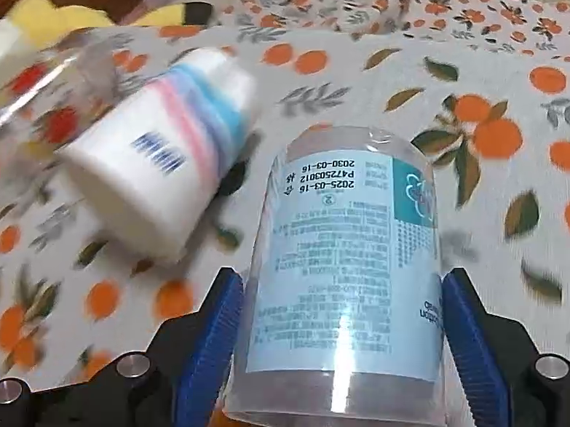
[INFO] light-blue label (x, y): x=345, y=260
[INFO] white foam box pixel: Not in view.
